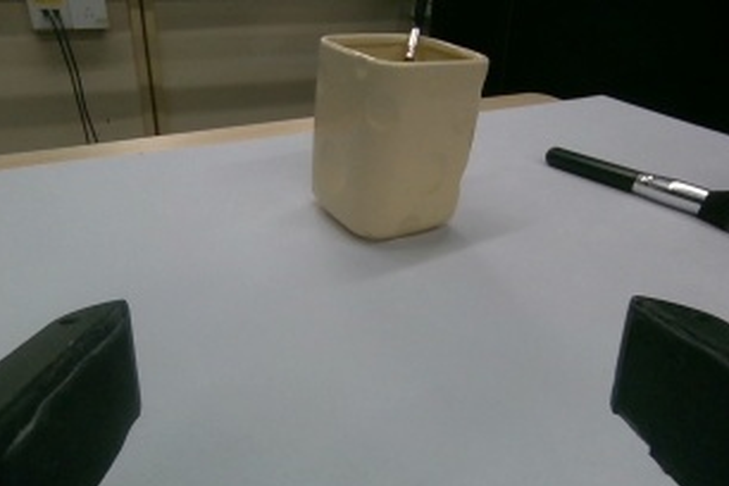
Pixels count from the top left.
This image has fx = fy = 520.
teleop here, will the cream square cup near 396,132 fit between the pads at 160 mm open?
Yes
From where the camera stands, is the black-handled makeup brush near 656,187 or the cream square cup near 396,132 closer? Tell me briefly.
The cream square cup is closest.
Please give distance of the cream square cup near 396,132 from the black-handled makeup brush near 656,187. Give it in millimetres. Tell me briefly.
It's about 254 mm.
